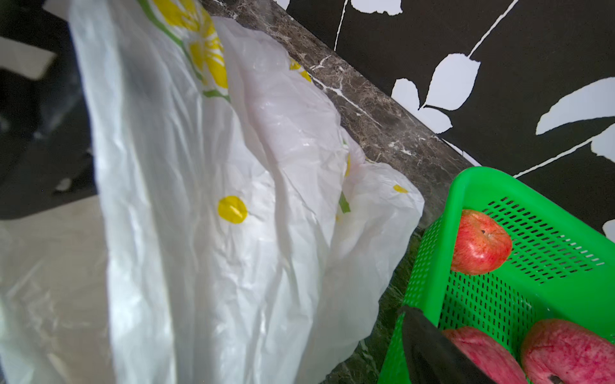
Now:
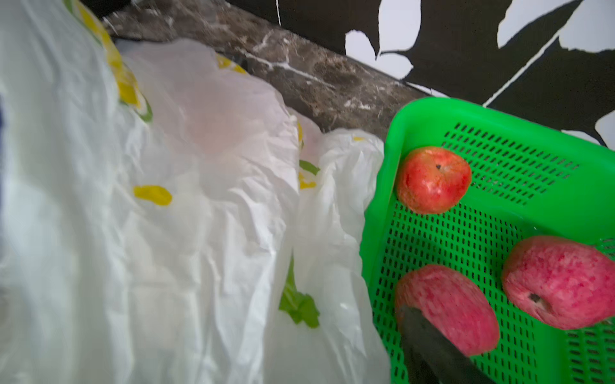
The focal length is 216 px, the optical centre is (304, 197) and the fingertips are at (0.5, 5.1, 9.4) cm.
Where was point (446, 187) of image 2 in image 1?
[491, 255]
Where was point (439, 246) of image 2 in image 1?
[469, 309]
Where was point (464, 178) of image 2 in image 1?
[506, 250]
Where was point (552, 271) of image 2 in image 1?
[579, 359]
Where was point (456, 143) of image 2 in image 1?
[496, 213]
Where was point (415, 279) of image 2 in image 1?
[457, 340]
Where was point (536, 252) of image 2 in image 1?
[563, 337]
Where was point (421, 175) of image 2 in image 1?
[468, 237]
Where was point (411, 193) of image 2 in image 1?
[454, 251]
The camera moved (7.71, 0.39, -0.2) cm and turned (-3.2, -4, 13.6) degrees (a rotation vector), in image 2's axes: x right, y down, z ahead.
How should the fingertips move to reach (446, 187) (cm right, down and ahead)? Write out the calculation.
Match in image 1: (491, 255)
Lens distortion: small
Corrected for the turn = (491, 255) rotated by (3.2, 4, -13.6) degrees = (525, 196)
Parallax in x = 525 − 446 = 79 px
Pixels from centre = 525 − 304 = 221 px
Depth = (focal length × move right − pixels from centre × move ahead) ÷ parallax = (216 × 7.71 − 221 × (-0.2)) ÷ 79 = (1665.36 − (-44.2)) ÷ 79 = 1709.56 ÷ 79 = 21.6 cm
Right of the camera = (x − centre x) × depth ÷ focal length = (446 − 304) × 21.6 ÷ 216 = 14.2 cm
Down from the camera = (y − centre y) × depth ÷ focal length = (187 − 197) × 21.6 ÷ 216 = -1.0 cm
From the fingertips = (right, down, depth) − fingertips = (14.2, -1.0, 21.6) − (0.5, 5.1, 9.4) = (13.7, -6.1, 12.2) cm
Is that point where the fingertips would close? no
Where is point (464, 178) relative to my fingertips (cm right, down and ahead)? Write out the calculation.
Match in image 1: (506, 250)
Lens distortion: small
Corrected for the turn = (506, 250) rotated by (3.2, 4, -13.6) degrees = (541, 187)
Parallax in x = 541 − 464 = 77 px
Pixels from centre = 541 − 304 = 237 px
Depth = (focal length × move right − pixels from centre × move ahead) ÷ parallax = (216 × 7.71 − 237 × (-0.2)) ÷ 77 = (1665.36 − (-47.4)) ÷ 77 = 1712.76 ÷ 77 = 22.2 cm
Right of the camera ≈ 16.5 cm
Down from the camera ≈ -1.8 cm
From the fingertips = (right, down, depth) − fingertips = (16.5, -1.8, 22.2) − (0.5, 5.1, 9.4) = (16.0, -6.9, 12.8) cm
Is that point where the fingertips would close? no
